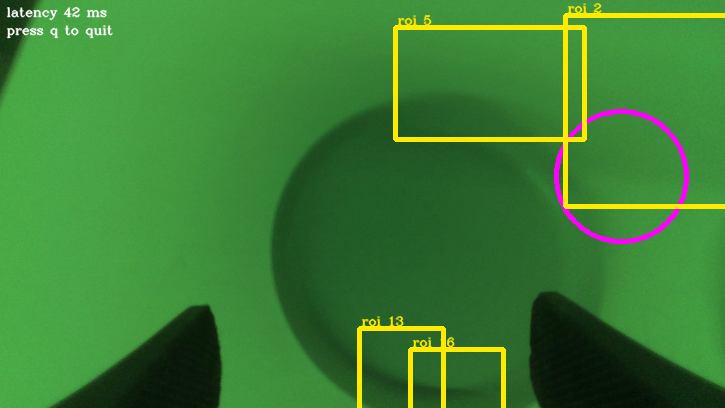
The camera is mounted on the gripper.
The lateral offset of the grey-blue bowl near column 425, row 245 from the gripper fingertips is 1.3in to the right.
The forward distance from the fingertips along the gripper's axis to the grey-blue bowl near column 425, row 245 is 6.7in.
